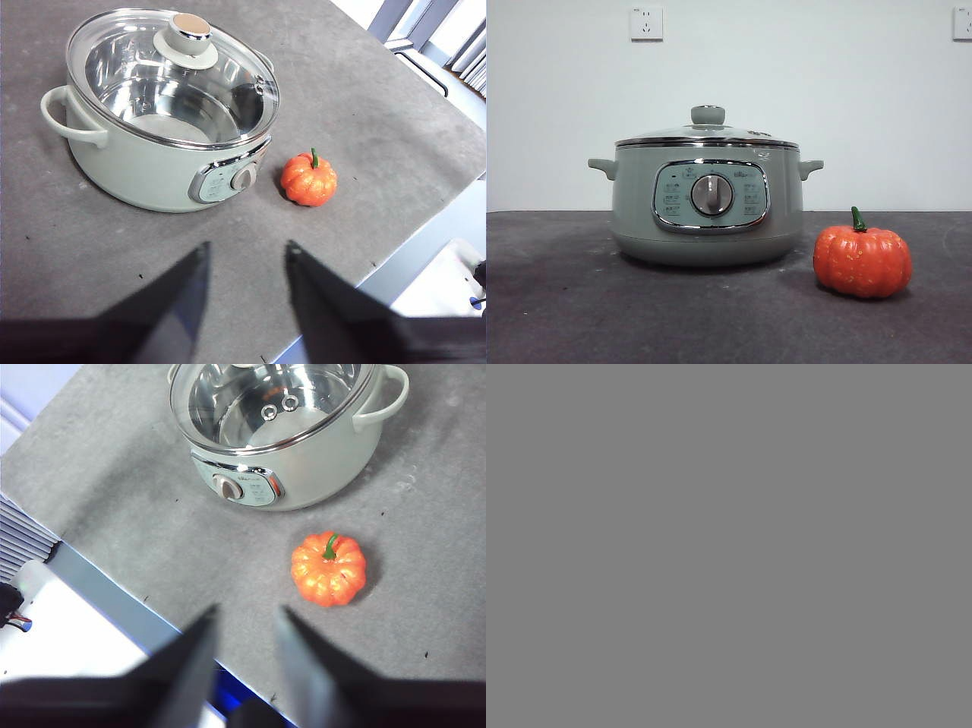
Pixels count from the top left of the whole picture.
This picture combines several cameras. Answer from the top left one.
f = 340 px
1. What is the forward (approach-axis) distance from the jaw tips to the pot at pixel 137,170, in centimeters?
22.4 centimeters
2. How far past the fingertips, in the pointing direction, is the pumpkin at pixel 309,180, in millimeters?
338 millimeters
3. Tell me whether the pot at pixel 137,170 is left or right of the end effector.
left
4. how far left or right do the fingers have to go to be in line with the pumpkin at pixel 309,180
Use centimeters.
right by 8.5 centimeters
